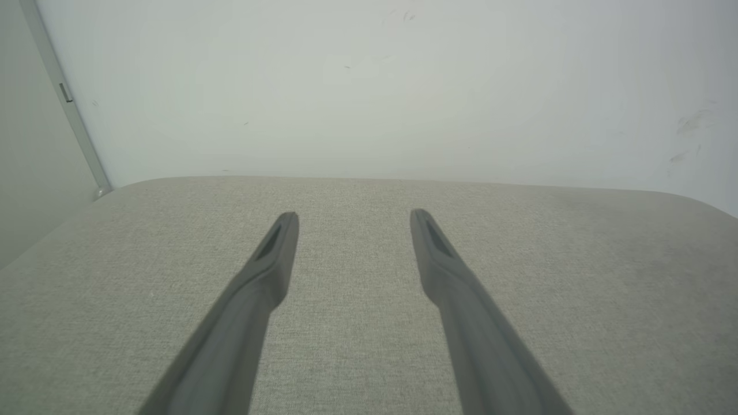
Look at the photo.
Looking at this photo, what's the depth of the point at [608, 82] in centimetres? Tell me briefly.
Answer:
Roughly 59 cm from the viewpoint.
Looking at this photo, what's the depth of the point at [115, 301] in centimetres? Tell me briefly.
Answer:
Roughly 24 cm from the viewpoint.
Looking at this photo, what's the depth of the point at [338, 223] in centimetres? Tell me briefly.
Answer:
Roughly 35 cm from the viewpoint.
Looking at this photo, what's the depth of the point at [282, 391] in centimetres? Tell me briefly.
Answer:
Roughly 19 cm from the viewpoint.
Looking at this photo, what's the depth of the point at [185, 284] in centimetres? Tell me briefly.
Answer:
Roughly 26 cm from the viewpoint.
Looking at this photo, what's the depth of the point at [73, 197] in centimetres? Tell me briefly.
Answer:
Roughly 57 cm from the viewpoint.
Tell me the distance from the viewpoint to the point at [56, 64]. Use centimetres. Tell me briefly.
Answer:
51 cm or so.
